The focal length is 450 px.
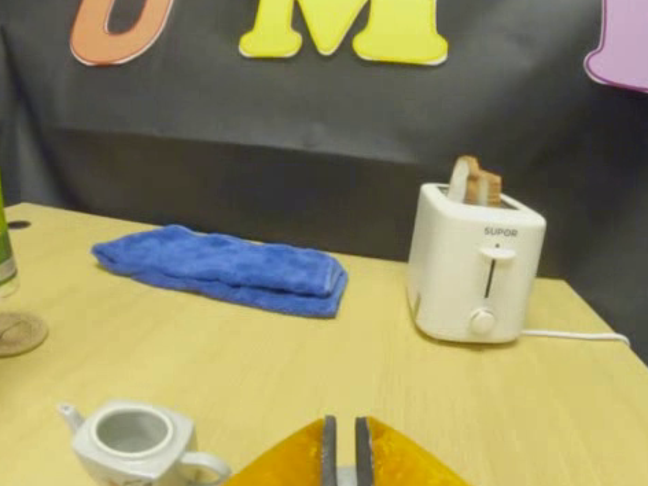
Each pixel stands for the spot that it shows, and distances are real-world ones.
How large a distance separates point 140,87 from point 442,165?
58.5 cm

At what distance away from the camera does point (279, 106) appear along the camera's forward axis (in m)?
0.687

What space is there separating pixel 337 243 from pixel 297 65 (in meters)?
0.346

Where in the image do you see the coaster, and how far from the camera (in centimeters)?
(7, 332), 36.7 centimeters

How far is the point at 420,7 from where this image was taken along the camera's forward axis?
57.3 centimetres

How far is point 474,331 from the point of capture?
451mm

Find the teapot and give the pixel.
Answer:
[142,452]

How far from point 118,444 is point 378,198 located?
0.559 metres

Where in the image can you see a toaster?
(472,262)

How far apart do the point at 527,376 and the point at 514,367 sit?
0.023 m

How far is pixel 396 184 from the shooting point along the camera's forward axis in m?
0.670

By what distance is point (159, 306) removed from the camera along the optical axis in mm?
497

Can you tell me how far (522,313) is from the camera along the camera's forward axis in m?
0.451

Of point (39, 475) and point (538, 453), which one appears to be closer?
point (39, 475)

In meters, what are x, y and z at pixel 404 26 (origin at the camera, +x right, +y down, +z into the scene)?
(0.119, -0.380, 0.592)

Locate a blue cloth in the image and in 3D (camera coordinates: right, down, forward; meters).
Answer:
(224,267), at (-0.135, 0.037, 0.579)

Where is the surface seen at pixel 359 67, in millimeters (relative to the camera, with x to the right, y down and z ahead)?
(52, -312, 636)

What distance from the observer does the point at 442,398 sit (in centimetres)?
36.3

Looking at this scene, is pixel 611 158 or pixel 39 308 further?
pixel 611 158

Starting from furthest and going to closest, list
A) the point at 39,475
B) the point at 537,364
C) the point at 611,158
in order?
1. the point at 611,158
2. the point at 537,364
3. the point at 39,475

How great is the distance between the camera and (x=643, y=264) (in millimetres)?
570
